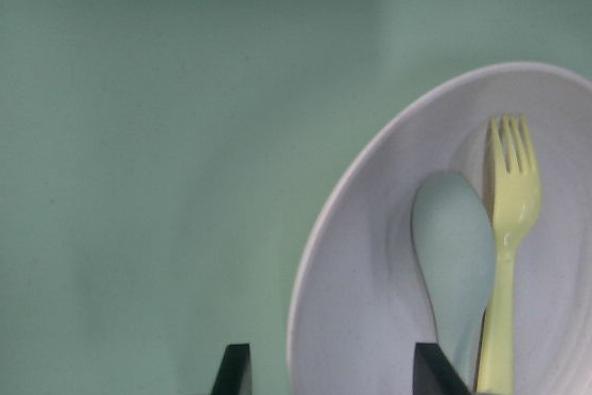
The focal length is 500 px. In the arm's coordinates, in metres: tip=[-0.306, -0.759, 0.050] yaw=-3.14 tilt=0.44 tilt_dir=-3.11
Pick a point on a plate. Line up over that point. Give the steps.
Plate: at (361, 313)
Spot straight below the gripper: (298, 345)
Error right in the image ≈ 0.031 m
Error up in the image ≈ 0.006 m
Image right, in the arm's axes = (cos(yaw), sin(yaw)) = (cos(-3.14), sin(-3.14)) = (-1.000, -0.002)
Image up, in the arm's axes = (-sin(yaw), cos(yaw)) = (0.002, -1.000)
Move = error right × image right + error up × image up = 0.031 × (-1.000, -0.002) + 0.006 × (0.002, -1.000) = (-0.031, -0.006) m
Target = tip + move = (-0.306, -0.759) + (-0.031, -0.006) = (-0.337, -0.765) m
Distance to move = √((-0.031)² + (-0.006)²) = 0.032 m
Lined up before moving (within 0.02 m)? 0.032 ≥ 0.02, so no
